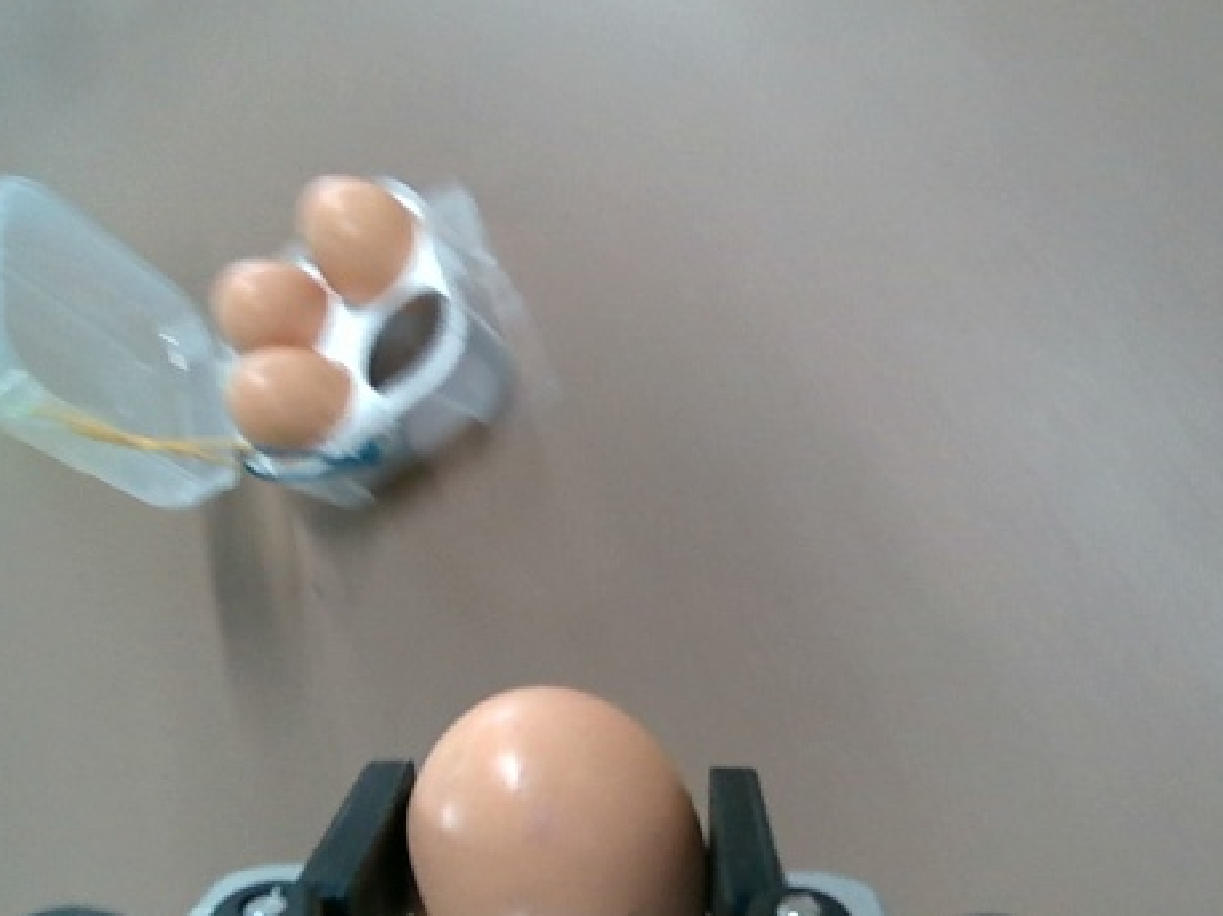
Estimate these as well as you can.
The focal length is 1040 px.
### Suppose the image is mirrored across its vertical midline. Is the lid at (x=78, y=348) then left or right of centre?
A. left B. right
B.

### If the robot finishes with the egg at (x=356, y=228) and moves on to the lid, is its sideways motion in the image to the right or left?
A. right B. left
B.

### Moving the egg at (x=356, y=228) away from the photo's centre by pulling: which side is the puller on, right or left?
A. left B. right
A.

